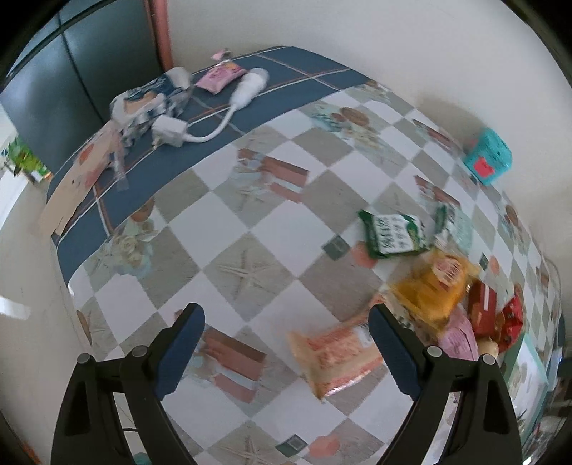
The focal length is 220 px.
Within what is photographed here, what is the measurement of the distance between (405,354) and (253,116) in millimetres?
332

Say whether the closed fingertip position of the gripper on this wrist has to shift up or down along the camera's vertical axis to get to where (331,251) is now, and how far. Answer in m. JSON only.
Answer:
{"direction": "up", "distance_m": 0.029}

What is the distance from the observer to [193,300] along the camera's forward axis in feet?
0.617

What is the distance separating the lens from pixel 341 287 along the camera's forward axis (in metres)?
0.203

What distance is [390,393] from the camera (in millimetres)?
165

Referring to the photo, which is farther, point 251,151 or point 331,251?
point 251,151

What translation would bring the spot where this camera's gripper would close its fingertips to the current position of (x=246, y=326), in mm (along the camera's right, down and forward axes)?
(-34, 37, 54)

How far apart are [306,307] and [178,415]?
167 mm

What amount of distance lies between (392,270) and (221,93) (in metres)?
0.382

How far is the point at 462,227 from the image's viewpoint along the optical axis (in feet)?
0.693

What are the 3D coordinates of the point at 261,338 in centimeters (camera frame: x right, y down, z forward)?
(-2.1, 8.1, 18.1)

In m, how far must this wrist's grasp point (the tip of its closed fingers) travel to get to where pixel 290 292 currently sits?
0.069

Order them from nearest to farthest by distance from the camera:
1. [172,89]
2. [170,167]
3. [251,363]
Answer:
[251,363], [170,167], [172,89]

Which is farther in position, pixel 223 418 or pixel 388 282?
pixel 388 282

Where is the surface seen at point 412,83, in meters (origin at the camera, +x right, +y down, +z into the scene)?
(0.277, -0.353, 0.321)

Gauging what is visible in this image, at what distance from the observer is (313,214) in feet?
0.753

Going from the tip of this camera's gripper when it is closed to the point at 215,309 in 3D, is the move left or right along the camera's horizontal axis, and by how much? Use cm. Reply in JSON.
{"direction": "left", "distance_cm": 6.3}

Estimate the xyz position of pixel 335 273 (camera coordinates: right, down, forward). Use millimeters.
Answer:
(49, 27, 208)

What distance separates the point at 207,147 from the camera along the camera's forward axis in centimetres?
25.6

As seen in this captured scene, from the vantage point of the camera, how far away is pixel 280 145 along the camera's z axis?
264mm

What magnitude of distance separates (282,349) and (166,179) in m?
0.232

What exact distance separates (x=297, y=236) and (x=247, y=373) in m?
0.139

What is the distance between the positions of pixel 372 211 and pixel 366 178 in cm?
4.8

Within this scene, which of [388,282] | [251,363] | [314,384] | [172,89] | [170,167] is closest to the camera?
[314,384]

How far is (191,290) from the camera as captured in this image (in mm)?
191

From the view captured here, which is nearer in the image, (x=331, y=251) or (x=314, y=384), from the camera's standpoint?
(x=314, y=384)

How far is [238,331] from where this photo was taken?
0.182 m
